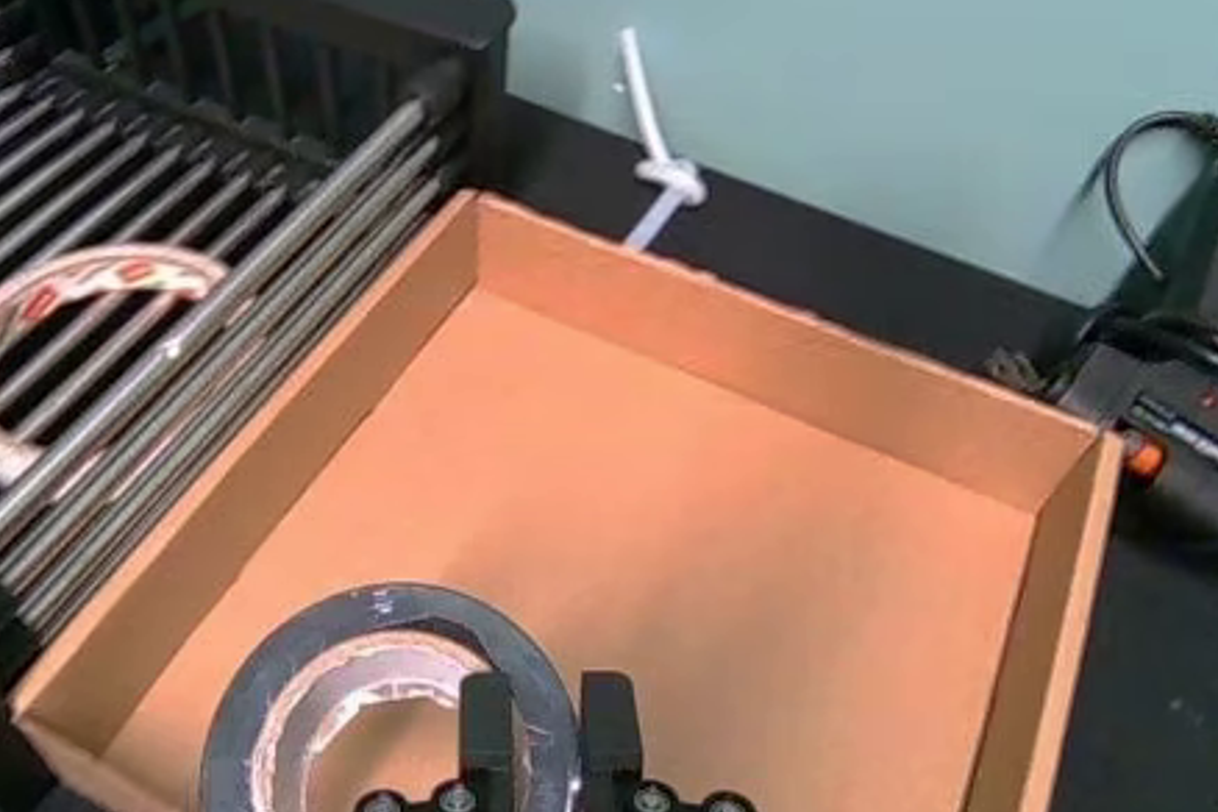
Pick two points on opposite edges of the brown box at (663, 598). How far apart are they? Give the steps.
Physical size ≈ 20.6 cm
Edges: (186, 495), (1072, 687)
Apparent size = sqrt((1072 - 186)^2 + (687 - 495)^2) = 907 px
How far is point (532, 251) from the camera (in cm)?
34.6
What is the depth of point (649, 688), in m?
0.274
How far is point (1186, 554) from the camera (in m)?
0.302
